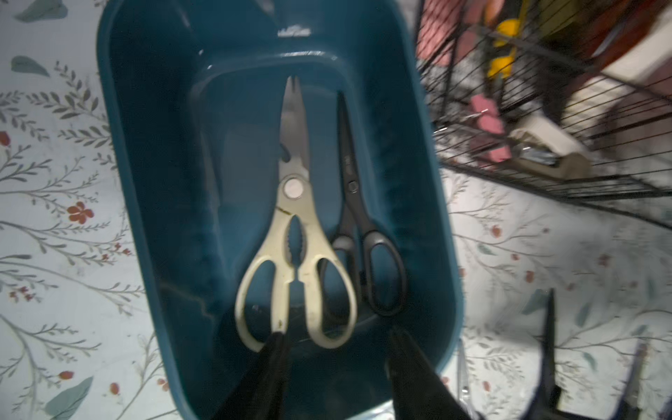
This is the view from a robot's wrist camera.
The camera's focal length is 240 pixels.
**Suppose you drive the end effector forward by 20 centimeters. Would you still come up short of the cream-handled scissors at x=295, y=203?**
no

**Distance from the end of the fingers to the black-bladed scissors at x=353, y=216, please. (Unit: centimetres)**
~10.8 centimeters

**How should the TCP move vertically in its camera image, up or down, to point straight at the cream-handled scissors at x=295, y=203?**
up

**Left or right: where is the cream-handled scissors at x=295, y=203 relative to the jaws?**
left

